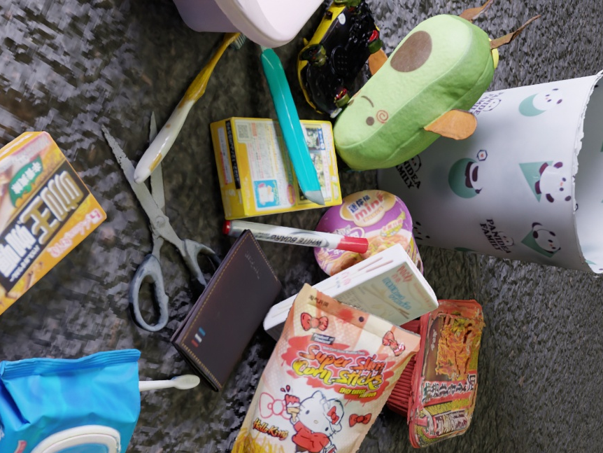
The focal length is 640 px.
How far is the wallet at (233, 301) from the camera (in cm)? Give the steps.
Edges: (266, 258), (193, 367)
Actual span across the view ≈ 11.7 cm
Span in the image = √((266 − 193)² + (367 − 258)²) = 131 px
Distance = focal length × actual span / span in the image = 640 × 11.7 / 131 = 57.2 cm
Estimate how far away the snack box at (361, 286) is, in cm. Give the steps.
Edges: (272, 337), (415, 266)
Actual span across the view ≈ 16.0 cm
Span in the image = √((415 − 272)² + (337 − 266)²) = 160 px
Distance = focal length × actual span / span in the image = 640 × 16.0 / 160 = 64.0 cm
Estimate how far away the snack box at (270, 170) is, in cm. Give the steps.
Edges: (216, 168), (337, 168)
Actual span across the view ≈ 11.6 cm
Span in the image = 337 − 216 = 121 px
Distance = focal length × actual span / span in the image = 640 × 11.6 / 121 = 61.4 cm
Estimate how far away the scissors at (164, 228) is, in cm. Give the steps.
Edges: (109, 131), (141, 328)
Actual span across the view ≈ 16.3 cm
Span in the image = √((141 − 109)² + (328 − 131)²) = 200 px
Distance = focal length × actual span / span in the image = 640 × 16.3 / 200 = 52.2 cm
